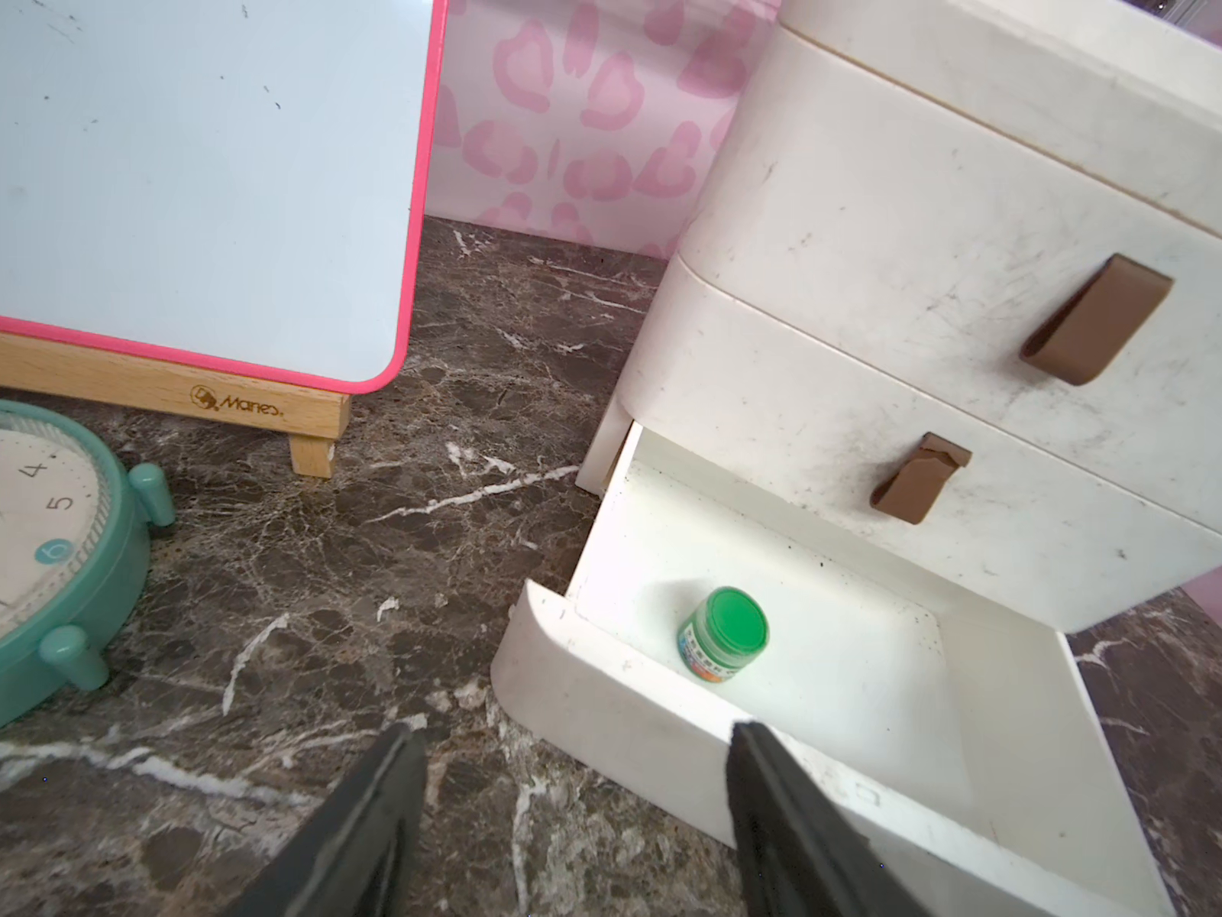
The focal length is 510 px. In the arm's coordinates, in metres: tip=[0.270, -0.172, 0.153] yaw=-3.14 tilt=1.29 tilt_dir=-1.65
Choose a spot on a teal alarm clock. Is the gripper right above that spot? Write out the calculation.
Teal alarm clock: at (10, 517)
Going straight down, the gripper lands at: (465, 887)
Gap right in the picture ≈ -0.188 m
Gap up in the picture ≈ 0.089 m
Picture right, in the arm's axes = (cos(yaw), sin(yaw)) = (cos(-3.14), sin(-3.14)) = (-1.000, -0.002)
Picture up, in the arm's axes = (-sin(yaw), cos(yaw)) = (0.002, -1.000)
Move = gap right × picture right + gap up × picture up = -0.188 × (-1.000, -0.002) + 0.089 × (0.002, -1.000) = (0.188, -0.089) m
Target = tip + move = (0.270, -0.172) + (0.188, -0.089) = (0.458, -0.261) m
Length of the move = √(0.188² + (-0.089)²) = 0.208 m
Lined up (within 0.02 m)? 0.208 ≥ 0.02, so no
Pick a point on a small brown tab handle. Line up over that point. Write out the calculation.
Small brown tab handle: at (1074, 345)
Going straight down, the gripper lands at: (465, 887)
Gap right in the picture ≈ 0.159 m
Gap up in the picture ≈ 0.116 m
Picture right, in the arm's axes = (cos(yaw), sin(yaw)) = (cos(-3.14), sin(-3.14)) = (-1.000, -0.002)
Picture up, in the arm's axes = (-sin(yaw), cos(yaw)) = (0.002, -1.000)
Move = gap right × picture right + gap up × picture up = 0.159 × (-1.000, -0.002) + 0.116 × (0.002, -1.000) = (-0.159, -0.116) m
Target = tip + move = (0.270, -0.172) + (-0.159, -0.116) = (0.111, -0.288) m
Length of the move = √((-0.159)² + (-0.116)²) = 0.197 m
Lined up already (within 0.02 m)? 0.197 ≥ 0.02, so no
